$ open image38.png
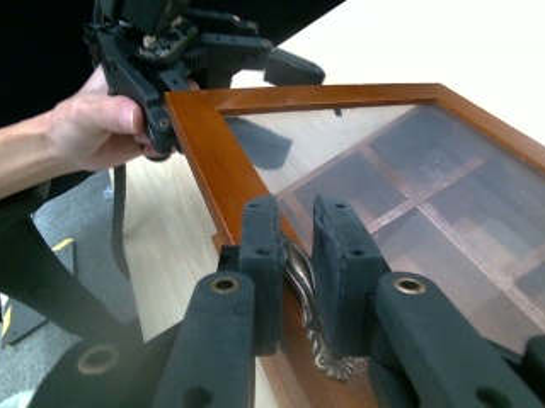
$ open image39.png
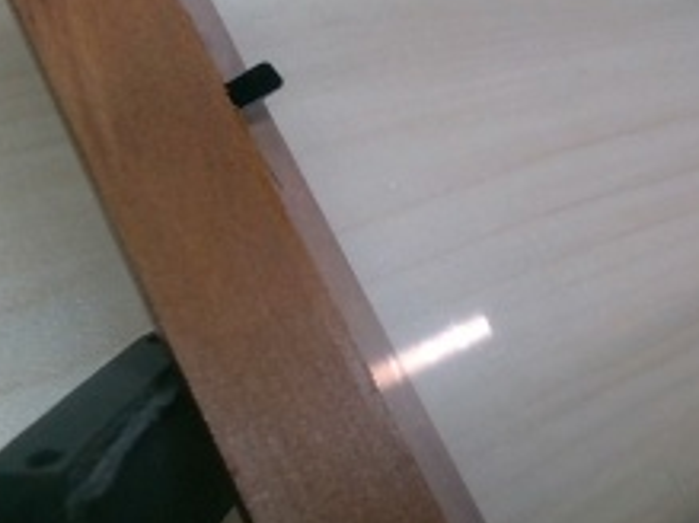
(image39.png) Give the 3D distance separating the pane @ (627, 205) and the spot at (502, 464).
73 millimeters.
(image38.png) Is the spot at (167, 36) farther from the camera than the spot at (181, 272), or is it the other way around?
The spot at (181, 272).
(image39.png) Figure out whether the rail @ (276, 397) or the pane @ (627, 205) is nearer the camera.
The rail.
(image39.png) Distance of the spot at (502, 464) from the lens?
124 millimeters.
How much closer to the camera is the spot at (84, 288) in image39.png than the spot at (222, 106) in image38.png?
85 millimeters.
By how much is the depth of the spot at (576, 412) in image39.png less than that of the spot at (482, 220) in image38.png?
61 millimeters.
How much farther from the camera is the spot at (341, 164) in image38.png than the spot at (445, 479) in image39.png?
101 millimeters.
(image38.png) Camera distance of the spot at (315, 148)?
209 millimeters.
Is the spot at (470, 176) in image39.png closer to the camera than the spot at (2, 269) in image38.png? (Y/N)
Y.
